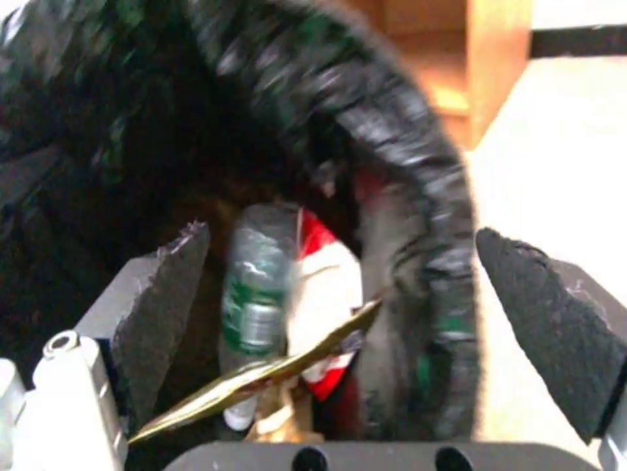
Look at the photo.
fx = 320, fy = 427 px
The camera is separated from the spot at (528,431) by thirty-three centimetres.
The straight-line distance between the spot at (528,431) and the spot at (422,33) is eighty-one centimetres.
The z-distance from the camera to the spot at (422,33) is eighty-nine centimetres.
